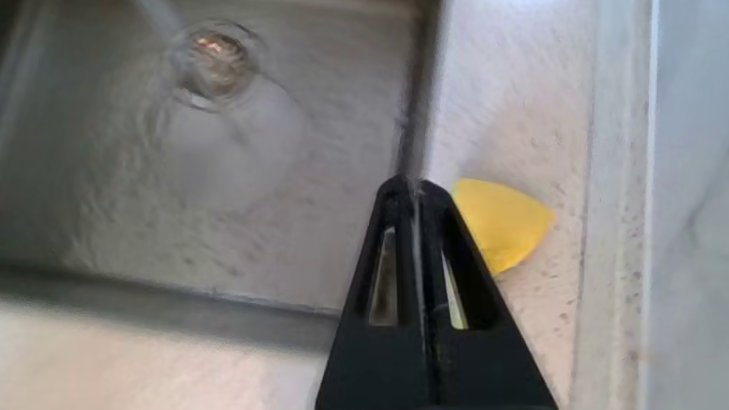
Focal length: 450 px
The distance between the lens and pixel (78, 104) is 526 mm.
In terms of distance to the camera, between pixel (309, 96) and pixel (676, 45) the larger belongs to pixel (309, 96).
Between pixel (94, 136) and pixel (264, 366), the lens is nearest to pixel (264, 366).
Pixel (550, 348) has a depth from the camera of 262 mm.
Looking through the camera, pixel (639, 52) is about 257 mm away.
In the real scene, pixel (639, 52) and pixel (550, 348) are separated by 181 mm, point to point.
